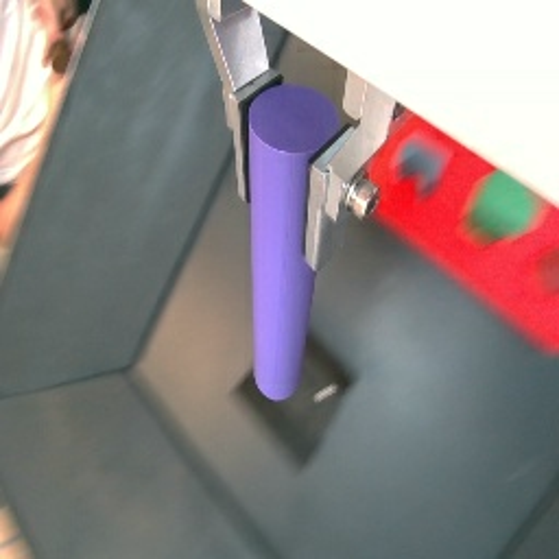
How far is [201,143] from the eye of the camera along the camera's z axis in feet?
1.602

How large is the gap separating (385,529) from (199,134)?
1.512ft

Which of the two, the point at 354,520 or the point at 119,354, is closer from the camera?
the point at 354,520

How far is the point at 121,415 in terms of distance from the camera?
528 mm

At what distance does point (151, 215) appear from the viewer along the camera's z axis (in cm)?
49.8

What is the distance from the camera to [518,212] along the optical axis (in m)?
0.247

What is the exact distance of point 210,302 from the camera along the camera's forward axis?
20.26 inches

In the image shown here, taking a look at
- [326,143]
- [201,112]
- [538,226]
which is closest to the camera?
[326,143]

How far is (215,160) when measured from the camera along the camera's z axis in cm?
50.0

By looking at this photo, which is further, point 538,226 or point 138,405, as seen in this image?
point 138,405

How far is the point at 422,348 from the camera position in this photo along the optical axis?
40.6 cm

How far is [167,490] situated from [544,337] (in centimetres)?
48.0

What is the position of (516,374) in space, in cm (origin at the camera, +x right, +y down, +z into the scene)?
(26.6, 7.8, 36.9)

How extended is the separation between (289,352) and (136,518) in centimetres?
40.3

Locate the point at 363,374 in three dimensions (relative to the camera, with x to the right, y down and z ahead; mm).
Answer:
(114, 90, 430)

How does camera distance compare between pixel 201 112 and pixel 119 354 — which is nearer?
pixel 201 112

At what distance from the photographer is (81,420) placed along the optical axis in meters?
0.518

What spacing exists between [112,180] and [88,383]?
0.832 feet

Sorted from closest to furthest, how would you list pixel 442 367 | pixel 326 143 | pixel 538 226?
pixel 326 143 → pixel 538 226 → pixel 442 367

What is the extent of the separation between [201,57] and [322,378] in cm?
35.9

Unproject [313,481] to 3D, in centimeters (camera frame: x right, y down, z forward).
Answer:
(5.3, 20.1, 45.0)

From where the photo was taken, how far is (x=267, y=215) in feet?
0.443

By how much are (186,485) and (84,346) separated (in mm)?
229
